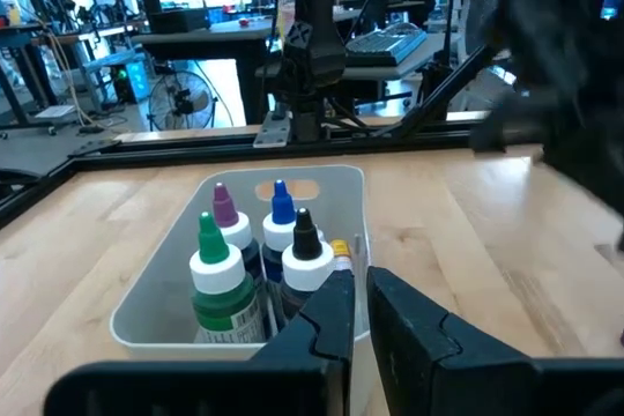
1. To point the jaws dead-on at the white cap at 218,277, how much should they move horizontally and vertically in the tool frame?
left by 6.2 centimetres, then down by 4.1 centimetres
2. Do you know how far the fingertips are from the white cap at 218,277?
10.3 centimetres
